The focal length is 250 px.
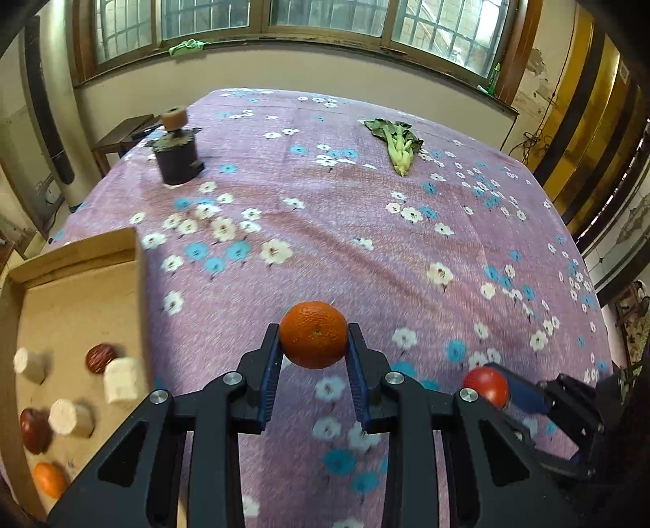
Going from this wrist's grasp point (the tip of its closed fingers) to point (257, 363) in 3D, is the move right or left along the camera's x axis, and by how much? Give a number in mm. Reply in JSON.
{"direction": "left", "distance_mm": 21}

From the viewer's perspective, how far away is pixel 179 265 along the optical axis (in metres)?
0.206

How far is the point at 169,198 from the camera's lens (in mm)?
250

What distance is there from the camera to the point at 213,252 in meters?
0.218

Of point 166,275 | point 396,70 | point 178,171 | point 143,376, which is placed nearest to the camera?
point 143,376

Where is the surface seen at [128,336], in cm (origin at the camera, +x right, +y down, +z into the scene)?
(-15.0, 5.8, 15.8)

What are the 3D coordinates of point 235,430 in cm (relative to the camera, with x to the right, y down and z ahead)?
(-2.5, 5.2, 6.5)

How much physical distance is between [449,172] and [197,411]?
17.94 inches

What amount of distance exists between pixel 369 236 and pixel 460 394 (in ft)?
0.637

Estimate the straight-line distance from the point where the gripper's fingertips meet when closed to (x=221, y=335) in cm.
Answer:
8.4

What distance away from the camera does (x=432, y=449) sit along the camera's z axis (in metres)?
0.045

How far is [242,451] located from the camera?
0.128 meters

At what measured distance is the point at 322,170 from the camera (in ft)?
0.984

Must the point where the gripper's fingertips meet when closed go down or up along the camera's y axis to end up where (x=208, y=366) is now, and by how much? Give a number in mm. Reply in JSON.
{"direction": "down", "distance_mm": 38}

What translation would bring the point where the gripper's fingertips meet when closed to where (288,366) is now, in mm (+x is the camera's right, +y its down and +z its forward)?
(-17, 37, 38)

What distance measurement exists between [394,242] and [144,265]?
23.6 centimetres

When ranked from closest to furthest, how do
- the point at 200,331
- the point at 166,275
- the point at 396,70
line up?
the point at 200,331, the point at 166,275, the point at 396,70

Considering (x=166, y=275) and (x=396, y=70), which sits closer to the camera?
(x=166, y=275)

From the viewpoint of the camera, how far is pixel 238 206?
25.3 centimetres

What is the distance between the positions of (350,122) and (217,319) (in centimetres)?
42.2

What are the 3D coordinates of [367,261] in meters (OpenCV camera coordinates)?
(0.050, -0.004, 0.223)

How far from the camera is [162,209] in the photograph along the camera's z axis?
0.242 m

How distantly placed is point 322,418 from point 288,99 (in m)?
0.575

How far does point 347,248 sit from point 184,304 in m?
0.152

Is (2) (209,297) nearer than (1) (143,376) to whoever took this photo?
No

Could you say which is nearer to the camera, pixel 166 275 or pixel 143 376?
pixel 143 376

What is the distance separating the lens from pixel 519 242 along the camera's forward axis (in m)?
0.285
